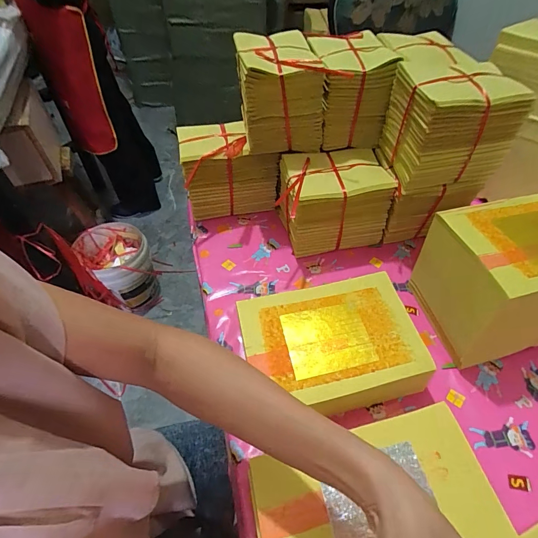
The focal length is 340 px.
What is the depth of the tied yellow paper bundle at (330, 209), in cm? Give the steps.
Endpoints: (277, 200), (392, 200)
True size ≈ 20.4 cm
Apparent size = 392 - 277 = 115 px
Depth = focal length * true size / apparent size = 340 * 20.4 / 115 = 60.3 cm
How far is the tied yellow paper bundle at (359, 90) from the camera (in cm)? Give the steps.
Endpoints: (355, 33), (355, 148)
True size ≈ 20.1 cm
Apparent size = 148 - 33 = 115 px
Depth = focal length * true size / apparent size = 340 * 20.1 / 115 = 59.4 cm
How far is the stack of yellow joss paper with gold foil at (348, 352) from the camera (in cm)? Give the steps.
Endpoints: (246, 360), (414, 325)
True size ≈ 23.4 cm
Apparent size = sqrt((414 - 246)^2 + (360 - 325)^2) = 172 px
Depth = focal length * true size / apparent size = 340 * 23.4 / 172 = 46.3 cm
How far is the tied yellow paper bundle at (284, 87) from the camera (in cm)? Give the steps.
Endpoints: (281, 32), (280, 153)
True size ≈ 20.1 cm
Apparent size = sqrt((281 - 280)^2 + (153 - 32)^2) = 121 px
Depth = focal length * true size / apparent size = 340 * 20.1 / 121 = 56.5 cm
